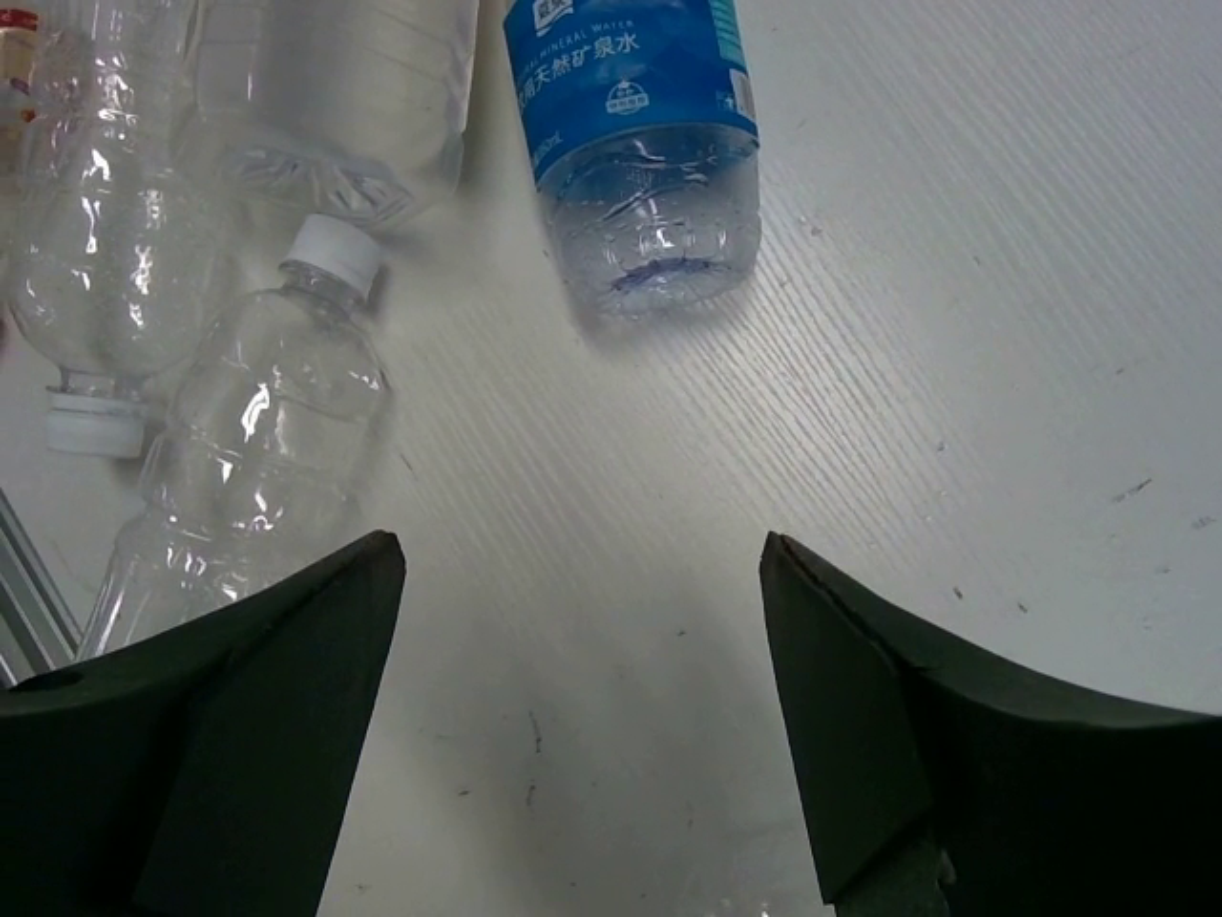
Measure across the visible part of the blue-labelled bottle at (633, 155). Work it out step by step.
True size: about 7.5 cm
Endpoints: (533, 175), (756, 132)
Size in the image = sqrt((756 - 533)^2 + (175 - 132)^2) = 227 px
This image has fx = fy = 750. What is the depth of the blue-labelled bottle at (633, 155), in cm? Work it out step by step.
Distance = focal length * true size / size in the image = 750 * 7.5 / 227 = 24.8 cm
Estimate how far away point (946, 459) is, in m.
0.265
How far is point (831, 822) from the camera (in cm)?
10.5
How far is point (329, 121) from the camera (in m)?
0.228
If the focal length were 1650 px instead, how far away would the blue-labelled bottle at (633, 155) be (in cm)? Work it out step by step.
Distance = focal length * true size / size in the image = 1650 * 7.5 / 227 = 54.5 cm
